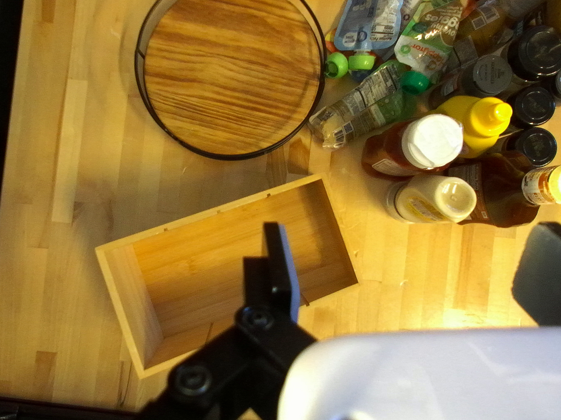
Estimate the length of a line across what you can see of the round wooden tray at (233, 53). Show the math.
Real size ~ 22.8 cm
Edges: (162, 16), (302, 123)
Size in pixels = sqrt((302 - 162)**2 + (123 - 16)**2) = 176 px
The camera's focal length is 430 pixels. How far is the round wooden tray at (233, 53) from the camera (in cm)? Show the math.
Distance = focal length * real size / size in pixels = 430 * 22.8 / 176 = 55.7 cm
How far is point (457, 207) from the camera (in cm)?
43.0
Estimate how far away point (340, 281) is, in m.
0.526
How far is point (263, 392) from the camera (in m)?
0.106
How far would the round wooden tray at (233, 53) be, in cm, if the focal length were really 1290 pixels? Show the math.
Distance = focal length * real size / size in pixels = 1290 * 22.8 / 176 = 167.1 cm
